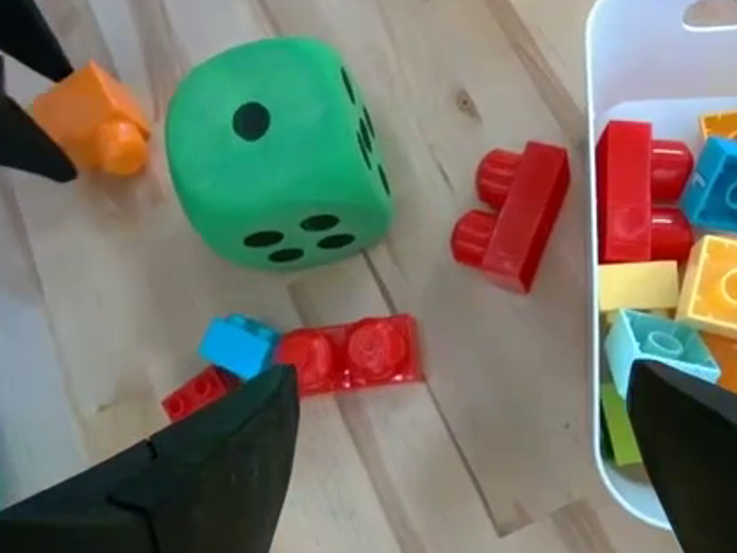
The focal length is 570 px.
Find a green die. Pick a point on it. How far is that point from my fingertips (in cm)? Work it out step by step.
Where the fingertips would meet: at (478, 397), depth ≈ 10.9 cm
Green die: at (272, 151), depth ≈ 22.5 cm
Forward = object depth − fingertip depth = 22.5 − 10.9 = 11.6 cm
Right of the fingertips ≈ -7.0 cm
Down from the fingertips ≈ -7.7 cm
Total distance = √(forward² + right² + down²) = √(11.6² + (-7.0)² + (-7.7)²) = 15.6 cm
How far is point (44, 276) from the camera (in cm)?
32.4
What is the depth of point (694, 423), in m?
0.085
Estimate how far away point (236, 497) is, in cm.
7.7
